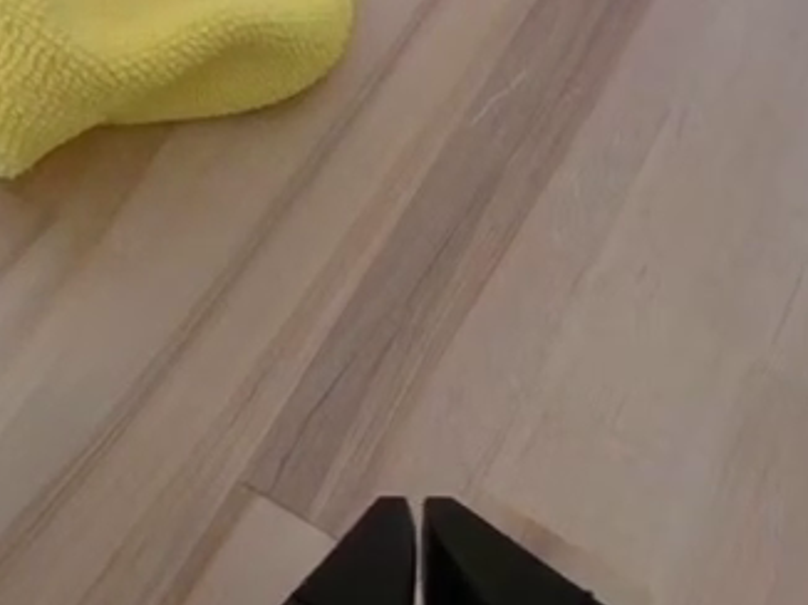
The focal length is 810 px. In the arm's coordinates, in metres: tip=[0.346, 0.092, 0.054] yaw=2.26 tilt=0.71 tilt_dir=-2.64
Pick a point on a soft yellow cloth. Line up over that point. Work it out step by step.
Soft yellow cloth: at (53, 40)
Going straight down, the gripper lands at: (355, 597)
Gap right in the picture ~ -0.063 m
Gap up in the picture ~ 0.089 m
Picture right, in the arm's axes = (cos(yaw), sin(yaw)) = (cos(2.26), sin(2.26)) = (-0.636, 0.772)
Picture up, in the arm's axes = (-sin(yaw), cos(yaw)) = (-0.772, -0.636)
Move = gap right * picture right + gap up * picture up = -0.063 * (-0.636, 0.772) + 0.089 * (-0.772, -0.636) = (-0.029, -0.105) m
Goal = tip + move = (0.346, 0.092) + (-0.029, -0.105) = (0.317, -0.013) m
Length of the move = sqrt((-0.029)**2 + (-0.105)**2) = 0.109 m
Lined up before the move (within 0.02 m)? 0.109 >= 0.02, so no
